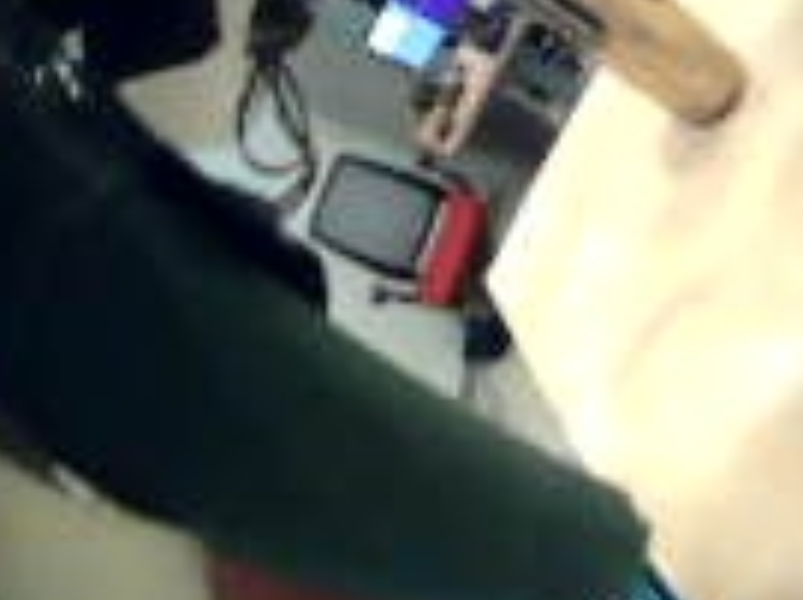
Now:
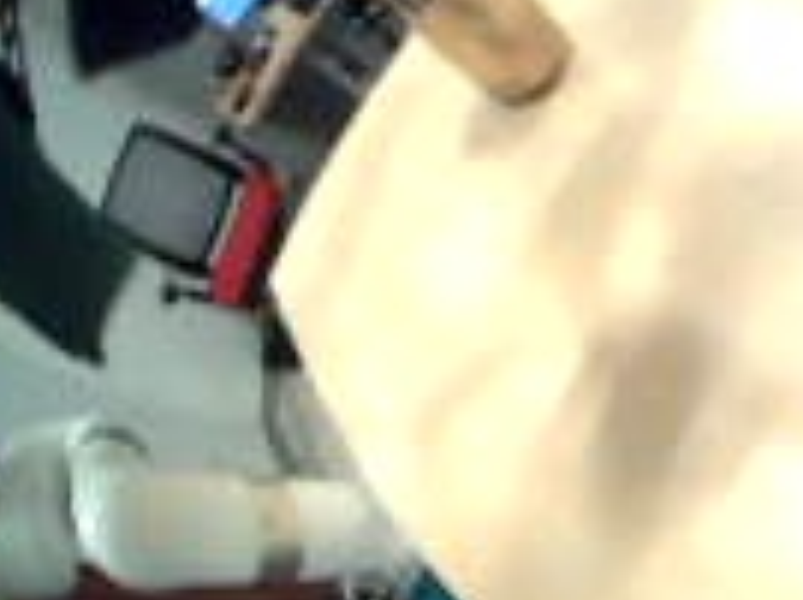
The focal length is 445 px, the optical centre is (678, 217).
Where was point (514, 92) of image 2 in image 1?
[699, 114]
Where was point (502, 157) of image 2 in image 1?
[695, 173]
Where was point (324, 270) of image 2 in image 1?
[539, 279]
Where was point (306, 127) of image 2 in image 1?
[501, 150]
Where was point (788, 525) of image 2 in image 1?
out of view
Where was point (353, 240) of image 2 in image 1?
[566, 251]
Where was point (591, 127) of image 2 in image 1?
[777, 143]
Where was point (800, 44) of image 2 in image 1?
out of view
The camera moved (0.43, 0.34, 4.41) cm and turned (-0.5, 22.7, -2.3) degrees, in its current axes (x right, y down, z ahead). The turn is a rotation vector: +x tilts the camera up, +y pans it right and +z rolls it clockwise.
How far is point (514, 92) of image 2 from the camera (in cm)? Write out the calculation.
In image 1: (699, 114)
Lens distortion: too large to triangulate
Depth by eye ≈ 40.7 cm
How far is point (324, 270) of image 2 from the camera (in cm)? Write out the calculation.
In image 1: (539, 279)
Lens distortion: too large to triangulate
Depth by eye ≈ 45.2 cm
